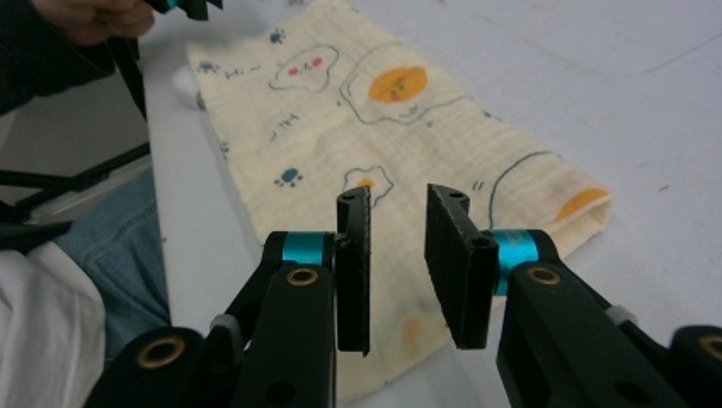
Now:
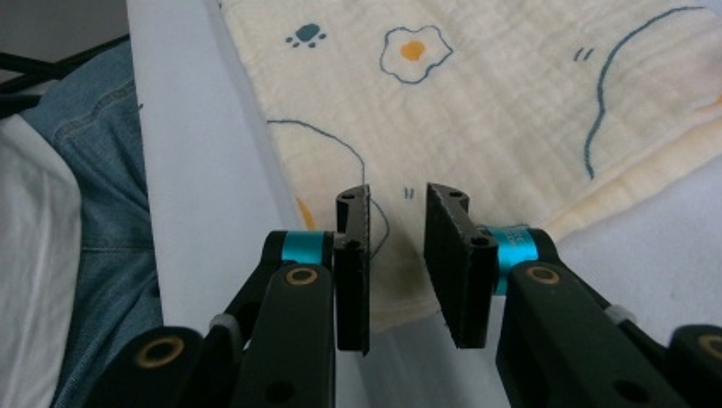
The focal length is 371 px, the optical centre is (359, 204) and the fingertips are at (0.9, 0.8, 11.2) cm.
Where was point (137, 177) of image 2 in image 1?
[152, 288]
